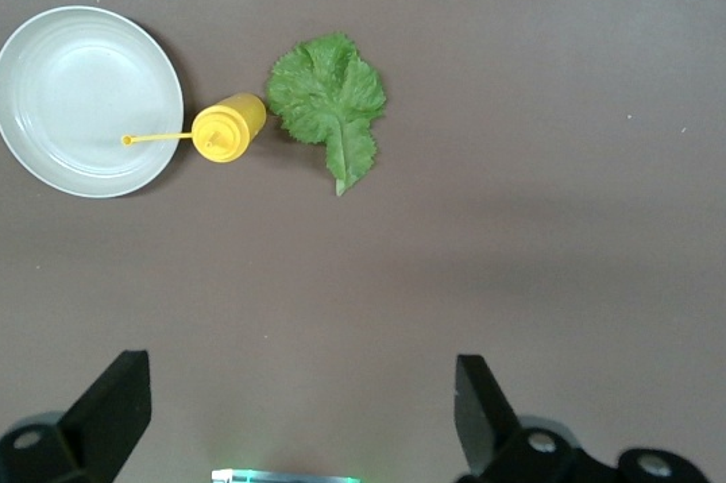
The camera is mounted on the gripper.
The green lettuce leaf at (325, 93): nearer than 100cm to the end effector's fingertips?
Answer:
yes
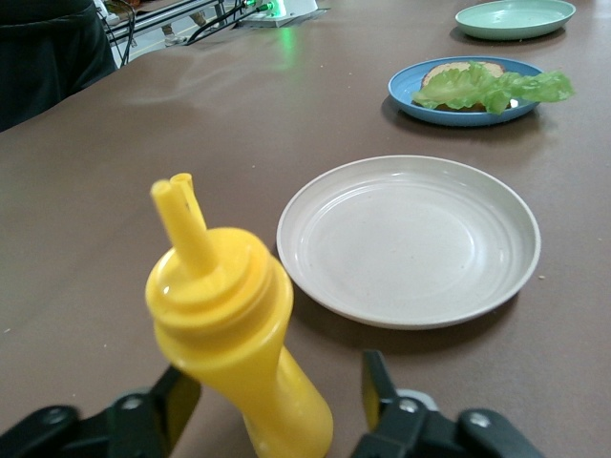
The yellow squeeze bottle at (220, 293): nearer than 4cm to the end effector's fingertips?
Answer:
no
